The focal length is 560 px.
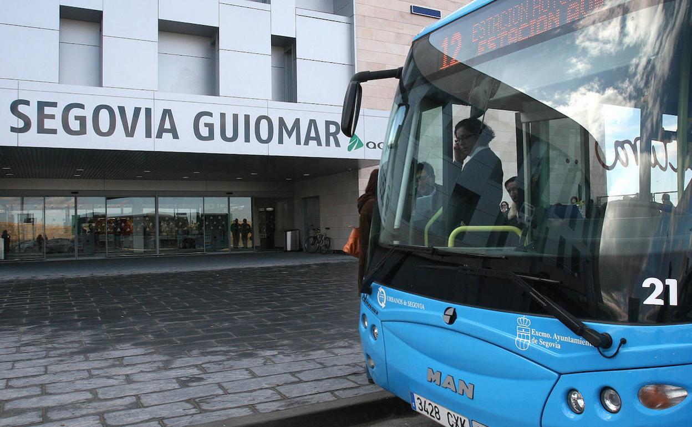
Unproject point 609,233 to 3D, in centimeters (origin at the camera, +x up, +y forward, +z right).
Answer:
(-9, 238, 111)

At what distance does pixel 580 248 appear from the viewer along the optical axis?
243cm

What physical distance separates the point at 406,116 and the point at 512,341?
1.67m

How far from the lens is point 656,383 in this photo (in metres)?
2.15

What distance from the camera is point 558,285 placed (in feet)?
7.97

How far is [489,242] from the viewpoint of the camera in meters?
2.85

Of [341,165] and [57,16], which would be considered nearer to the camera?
[57,16]

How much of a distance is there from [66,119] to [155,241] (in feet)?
34.8

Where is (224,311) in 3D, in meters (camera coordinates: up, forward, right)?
(-1.44, 8.30, -1.79)

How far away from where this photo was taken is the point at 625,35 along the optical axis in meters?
2.49

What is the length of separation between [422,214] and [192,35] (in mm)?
16680

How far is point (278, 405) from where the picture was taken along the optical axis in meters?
4.03

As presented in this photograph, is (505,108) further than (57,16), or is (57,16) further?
(57,16)

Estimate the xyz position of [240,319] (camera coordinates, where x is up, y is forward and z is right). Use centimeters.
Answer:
(-143, 760, -142)

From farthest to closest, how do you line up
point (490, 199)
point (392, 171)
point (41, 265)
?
1. point (41, 265)
2. point (392, 171)
3. point (490, 199)

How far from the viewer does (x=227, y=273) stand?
578 inches

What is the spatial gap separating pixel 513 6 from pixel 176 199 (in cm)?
2245

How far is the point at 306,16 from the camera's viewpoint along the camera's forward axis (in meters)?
18.8

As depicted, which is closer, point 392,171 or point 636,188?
point 636,188

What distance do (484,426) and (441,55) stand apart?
2.12 metres

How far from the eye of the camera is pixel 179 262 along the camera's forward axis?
19.0 meters

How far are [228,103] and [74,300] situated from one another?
7659 millimetres

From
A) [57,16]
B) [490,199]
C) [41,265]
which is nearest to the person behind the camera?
[490,199]
